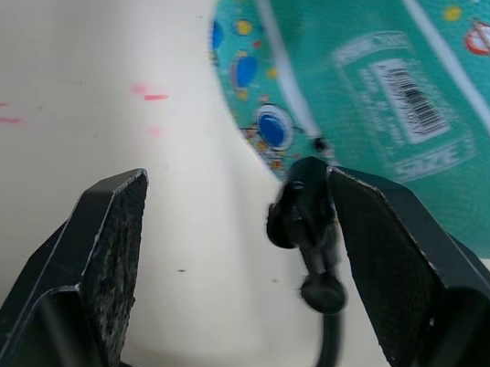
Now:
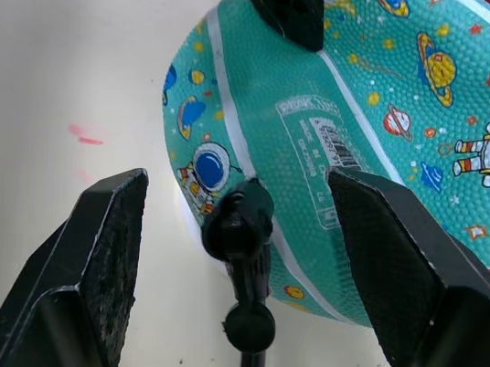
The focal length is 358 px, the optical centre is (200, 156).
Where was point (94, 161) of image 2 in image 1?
[162, 117]
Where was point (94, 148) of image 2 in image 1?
[159, 104]
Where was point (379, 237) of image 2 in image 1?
on the gripper
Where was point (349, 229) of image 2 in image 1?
on the gripper
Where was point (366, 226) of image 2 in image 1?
on the gripper
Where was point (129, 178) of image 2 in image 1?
on the gripper
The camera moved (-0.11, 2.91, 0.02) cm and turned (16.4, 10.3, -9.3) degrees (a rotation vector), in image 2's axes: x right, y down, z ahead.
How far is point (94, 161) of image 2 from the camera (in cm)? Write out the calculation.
Match in image 1: (162, 117)
Lens distortion: small
Corrected for the turn = (162, 117) rotated by (-16.4, -10.3, 9.3) degrees = (93, 209)
Parallax in y = 209 - 161 = 48 px
Pixels from centre = 209 - 156 = 53 px
Depth = (focal length * move down - pixels from centre * move ahead) / parallax = (358 * 2.91 - 53 * 0.02) / 48 = (1041.78 - 1.06) / 48 = 1040.72 / 48 = 21.7 cm
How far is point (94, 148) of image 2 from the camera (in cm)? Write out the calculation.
Match in image 1: (159, 104)
Lens distortion: small
Corrected for the turn = (159, 104) rotated by (-16.4, -10.3, 9.3) degrees = (93, 195)
Parallax in y = 195 - 148 = 47 px
Pixels from centre = 195 - 156 = 39 px
Depth = (focal length * move down - pixels from centre * move ahead) / parallax = (358 * 2.91 - 39 * 0.02) / 47 = (1041.78 - 0.78) / 47 = 1041 / 47 = 22.1 cm
